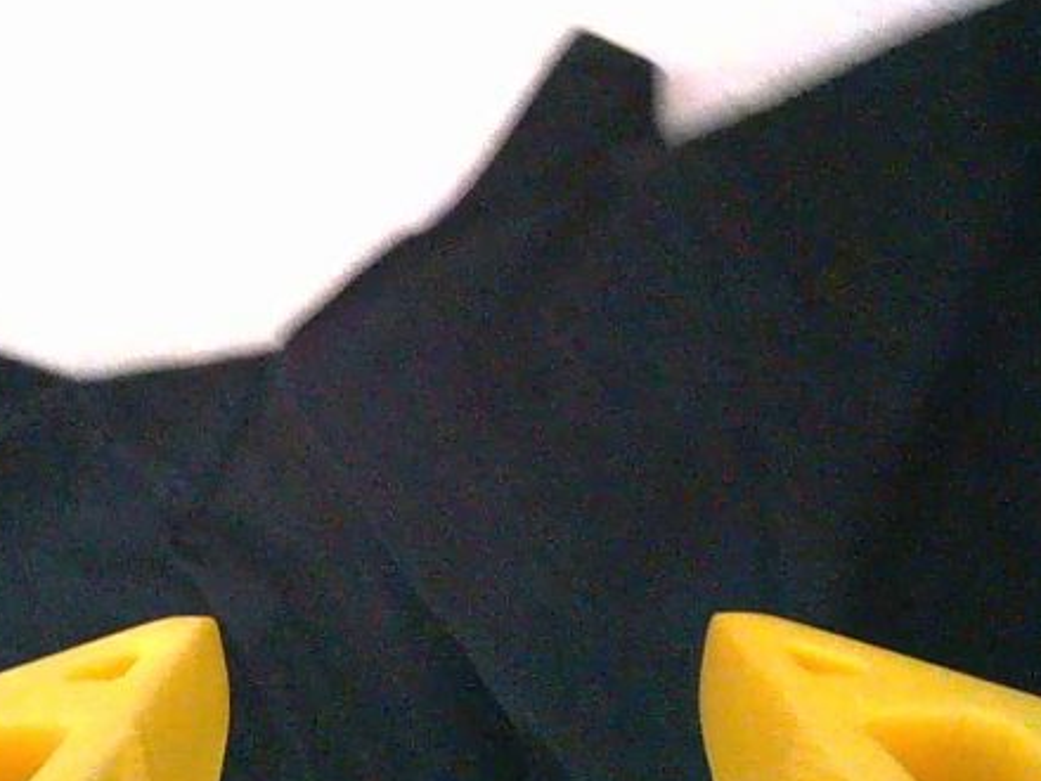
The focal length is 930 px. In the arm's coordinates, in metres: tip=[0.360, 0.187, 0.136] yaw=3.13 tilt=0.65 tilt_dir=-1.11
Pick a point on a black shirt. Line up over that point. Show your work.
Black shirt: pixel (647, 455)
Where the gripper would land: (630, 534)
Gap right in the picture ≈ 0.005 m
Gap up in the picture ≈ 0.017 m
Picture right, in the arm's axes = (cos(yaw), sin(yaw)) = (cos(3.13), sin(3.13)) = (-1.000, 0.012)
Picture up, in the arm's axes = (-sin(yaw), cos(yaw)) = (-0.012, -1.000)
Move = gap right × picture right + gap up × picture up = 0.005 × (-1.000, 0.012) + 0.017 × (-0.012, -1.000) = (-0.005, -0.017) m
New position = tip + move = (0.360, 0.187) + (-0.005, -0.017) = (0.355, 0.170) m
Length of the move = √((-0.005)² + (-0.017)²) = 0.018 m
Lined up to begin with (within 0.02 m)? 0.018 < 0.02, so yes
